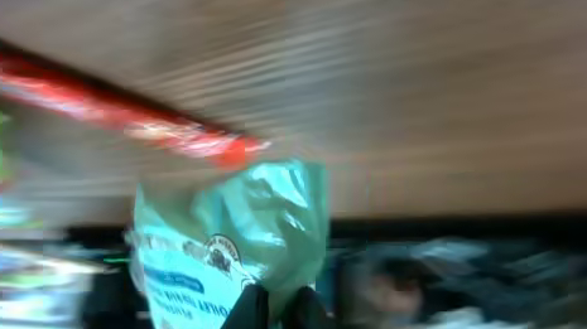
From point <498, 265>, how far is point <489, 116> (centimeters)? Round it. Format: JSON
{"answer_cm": 18}
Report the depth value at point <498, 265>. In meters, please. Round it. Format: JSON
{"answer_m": 0.31}
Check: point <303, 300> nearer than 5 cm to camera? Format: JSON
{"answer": false}
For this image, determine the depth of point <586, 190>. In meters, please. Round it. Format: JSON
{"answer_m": 0.23}
